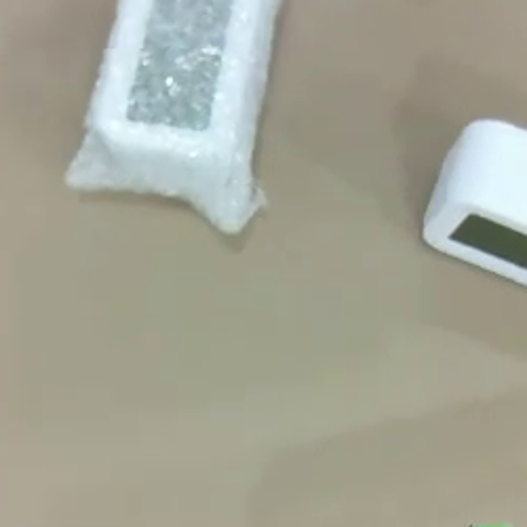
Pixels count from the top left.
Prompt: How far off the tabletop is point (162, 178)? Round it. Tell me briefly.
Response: It's 0.03 meters up.

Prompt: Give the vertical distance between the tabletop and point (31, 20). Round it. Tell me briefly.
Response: Its height is 0.00 meters.

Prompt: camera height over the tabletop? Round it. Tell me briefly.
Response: It's 0.39 meters up.

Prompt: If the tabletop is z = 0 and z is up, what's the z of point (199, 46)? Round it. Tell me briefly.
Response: Its height is 0.06 meters.

